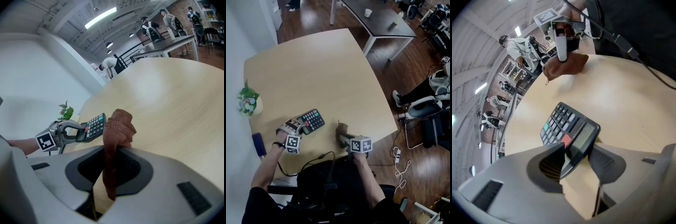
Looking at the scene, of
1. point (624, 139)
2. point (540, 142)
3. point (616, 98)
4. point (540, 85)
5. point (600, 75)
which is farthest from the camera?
point (540, 85)

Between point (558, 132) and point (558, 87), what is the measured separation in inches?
6.97

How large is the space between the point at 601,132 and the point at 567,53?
0.23m

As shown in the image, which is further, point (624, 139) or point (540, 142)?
point (540, 142)

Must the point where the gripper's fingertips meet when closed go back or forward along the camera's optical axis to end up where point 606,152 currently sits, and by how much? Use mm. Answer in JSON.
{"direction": "back", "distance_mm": 53}

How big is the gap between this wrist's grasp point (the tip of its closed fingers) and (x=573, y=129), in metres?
0.02

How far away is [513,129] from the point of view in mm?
429

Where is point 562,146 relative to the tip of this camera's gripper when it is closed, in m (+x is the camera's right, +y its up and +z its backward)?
(-0.028, -0.001, 0.017)

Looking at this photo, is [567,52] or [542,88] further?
[542,88]

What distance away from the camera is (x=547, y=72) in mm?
193

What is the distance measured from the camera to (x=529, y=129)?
0.857 ft

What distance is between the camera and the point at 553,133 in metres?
0.13

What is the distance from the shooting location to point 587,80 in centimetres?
16.7

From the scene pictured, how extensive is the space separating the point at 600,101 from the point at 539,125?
0.20 metres

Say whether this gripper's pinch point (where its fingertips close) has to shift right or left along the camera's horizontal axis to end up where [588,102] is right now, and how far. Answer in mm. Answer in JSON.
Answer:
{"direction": "right", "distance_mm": 31}

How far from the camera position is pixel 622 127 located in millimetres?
83

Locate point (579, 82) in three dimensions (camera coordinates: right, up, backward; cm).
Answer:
(4.4, 9.0, -18.5)

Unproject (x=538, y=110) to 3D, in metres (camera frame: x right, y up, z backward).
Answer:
(-0.104, 0.004, -0.263)

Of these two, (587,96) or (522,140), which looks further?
(522,140)

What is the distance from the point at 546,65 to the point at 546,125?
0.18m

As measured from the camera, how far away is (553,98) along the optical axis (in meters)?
0.23

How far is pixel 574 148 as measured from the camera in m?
0.10

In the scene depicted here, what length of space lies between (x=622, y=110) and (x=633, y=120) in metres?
0.03

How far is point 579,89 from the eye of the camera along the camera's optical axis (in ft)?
0.57

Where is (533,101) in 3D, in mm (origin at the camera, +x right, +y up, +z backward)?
(-156, 54, -331)

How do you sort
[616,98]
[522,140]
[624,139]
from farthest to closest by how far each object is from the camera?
1. [522,140]
2. [616,98]
3. [624,139]

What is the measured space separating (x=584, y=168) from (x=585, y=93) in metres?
0.16
